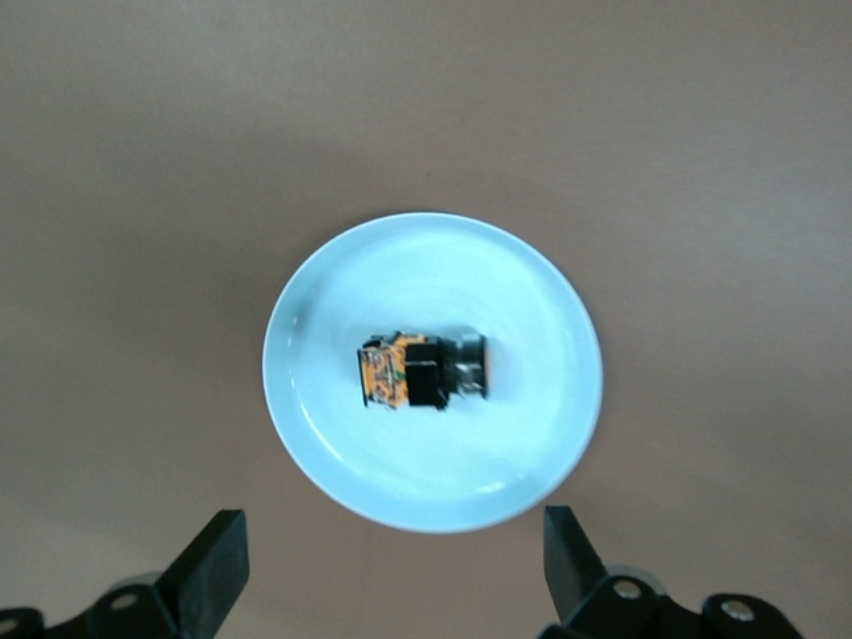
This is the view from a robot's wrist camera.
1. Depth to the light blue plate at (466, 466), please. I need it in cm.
It's about 30.8 cm away.
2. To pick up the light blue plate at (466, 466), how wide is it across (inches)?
Approximately 7.3 in.
